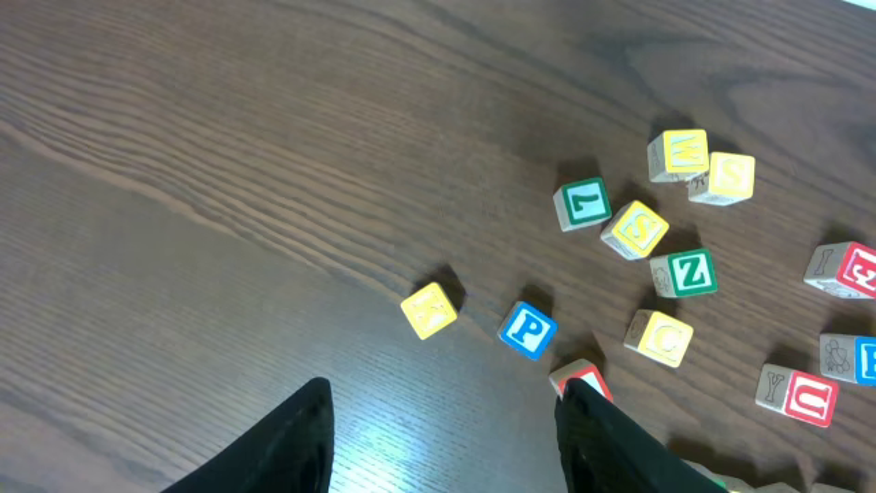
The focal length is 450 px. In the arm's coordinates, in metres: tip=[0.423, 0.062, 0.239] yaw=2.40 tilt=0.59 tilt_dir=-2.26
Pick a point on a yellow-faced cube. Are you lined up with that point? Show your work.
Yellow-faced cube: at (430, 312)
Where the gripper would land: (451, 333)
Offset right in the image: about -0.015 m
Offset up in the image: about 0.016 m
Image right, in the arm's axes = (cos(yaw), sin(yaw)) = (cos(2.40), sin(2.40)) = (-0.737, 0.675)
Image up, in the arm's axes = (-sin(yaw), cos(yaw)) = (-0.675, -0.737)
Move = offset right * image right + offset up * image up = -0.015 * (-0.737, 0.675) + 0.016 * (-0.675, -0.737) = (0.000, -0.022) m
Target = tip + move = (0.423, 0.062) + (0.000, -0.022) = (0.423, 0.040) m
Length of the move = sqrt(0.000^2 + (-0.022)^2) = 0.022 m
Lined up (within 0.02 m)? 0.022 >= 0.02, so no
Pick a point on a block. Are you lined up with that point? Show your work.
Block: at (637, 228)
Where the gripper would land: (451, 333)
Offset right in the image: about 0.129 m
Offset up in the image: about 0.076 m
Image right, in the arm's axes = (cos(yaw), sin(yaw)) = (cos(2.40), sin(2.40)) = (-0.737, 0.675)
Image up, in the arm's axes = (-sin(yaw), cos(yaw)) = (-0.675, -0.737)
Move = offset right * image right + offset up * image up = 0.129 * (-0.737, 0.675) + 0.076 * (-0.675, -0.737) = (-0.146, 0.031) m
Target = tip + move = (0.423, 0.062) + (-0.146, 0.031) = (0.277, 0.093) m
Length of the move = sqrt((-0.146)^2 + 0.031^2) = 0.149 m
Lined up (within 0.02 m)? 0.149 >= 0.02, so no
